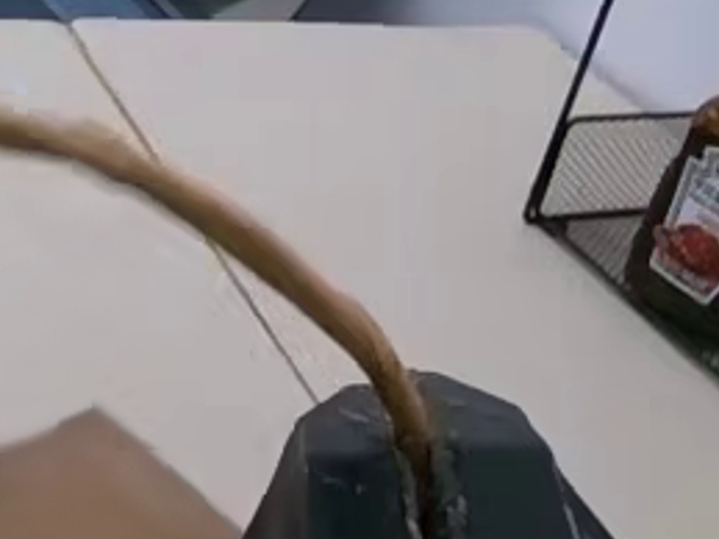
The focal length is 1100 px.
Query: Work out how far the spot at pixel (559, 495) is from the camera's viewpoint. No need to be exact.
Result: 0.07 meters
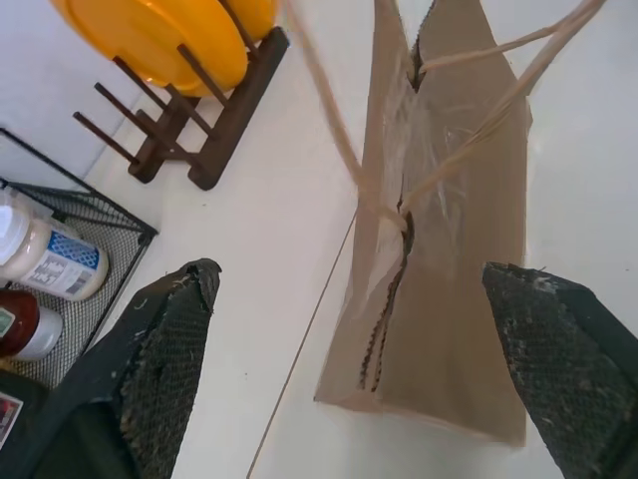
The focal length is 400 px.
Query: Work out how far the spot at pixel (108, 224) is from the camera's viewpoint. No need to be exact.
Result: 0.42 meters
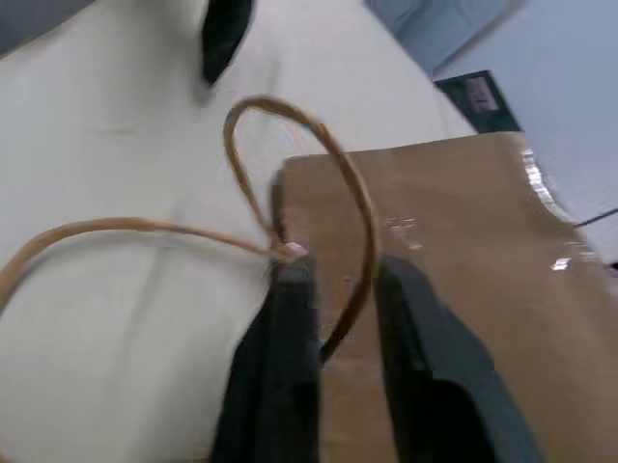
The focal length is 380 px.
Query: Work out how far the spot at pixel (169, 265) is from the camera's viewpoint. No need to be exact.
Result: 0.15 meters
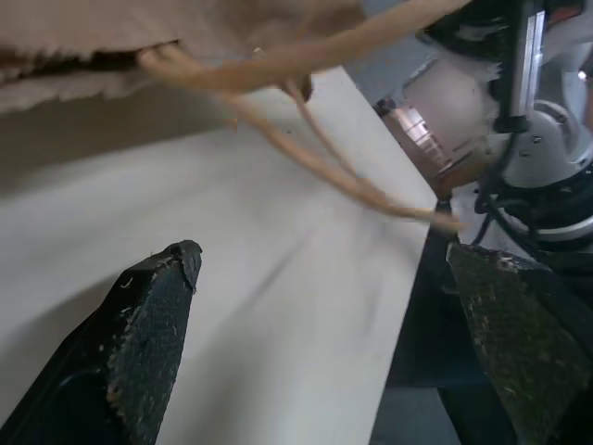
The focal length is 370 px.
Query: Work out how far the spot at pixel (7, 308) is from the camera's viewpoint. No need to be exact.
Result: 0.09 meters
